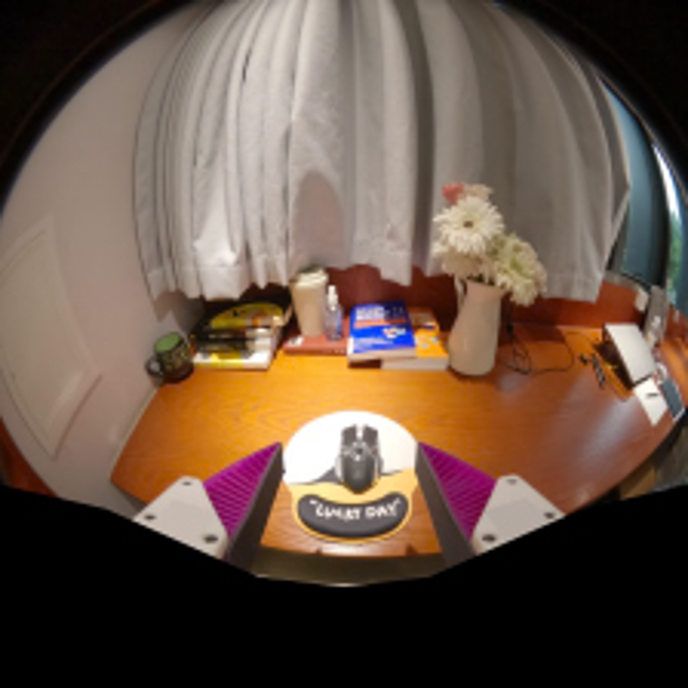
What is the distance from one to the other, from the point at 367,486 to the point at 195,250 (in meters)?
0.53

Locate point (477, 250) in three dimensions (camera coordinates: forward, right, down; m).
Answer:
(0.356, 0.202, -0.141)

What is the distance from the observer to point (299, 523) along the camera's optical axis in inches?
12.61

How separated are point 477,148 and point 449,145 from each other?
0.07 m

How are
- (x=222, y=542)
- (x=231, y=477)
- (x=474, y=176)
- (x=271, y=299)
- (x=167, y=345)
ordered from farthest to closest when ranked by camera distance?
(x=271, y=299)
(x=167, y=345)
(x=474, y=176)
(x=231, y=477)
(x=222, y=542)

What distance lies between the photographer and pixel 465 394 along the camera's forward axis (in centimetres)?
51.6

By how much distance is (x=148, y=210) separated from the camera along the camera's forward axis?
44.1 cm

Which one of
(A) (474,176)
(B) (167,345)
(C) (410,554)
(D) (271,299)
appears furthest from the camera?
(D) (271,299)

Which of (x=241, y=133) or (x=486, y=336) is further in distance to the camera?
(x=486, y=336)

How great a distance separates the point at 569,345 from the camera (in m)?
0.62

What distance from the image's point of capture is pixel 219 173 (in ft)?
1.31

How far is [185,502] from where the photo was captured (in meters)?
0.08

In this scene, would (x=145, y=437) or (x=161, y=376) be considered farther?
(x=161, y=376)

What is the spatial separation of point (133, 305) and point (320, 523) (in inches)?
23.26

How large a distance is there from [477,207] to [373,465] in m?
0.44

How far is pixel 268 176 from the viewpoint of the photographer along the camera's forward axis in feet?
1.35

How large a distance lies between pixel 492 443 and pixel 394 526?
237 mm

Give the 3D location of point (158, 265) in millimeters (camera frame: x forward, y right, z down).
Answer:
(522, -459, -191)

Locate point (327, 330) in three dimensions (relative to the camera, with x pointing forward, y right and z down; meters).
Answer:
(0.635, -0.042, -0.031)

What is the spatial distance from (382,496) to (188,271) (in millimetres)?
547

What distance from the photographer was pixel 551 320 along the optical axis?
70.6 cm

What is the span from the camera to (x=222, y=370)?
616mm

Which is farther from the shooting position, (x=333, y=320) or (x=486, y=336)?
(x=333, y=320)
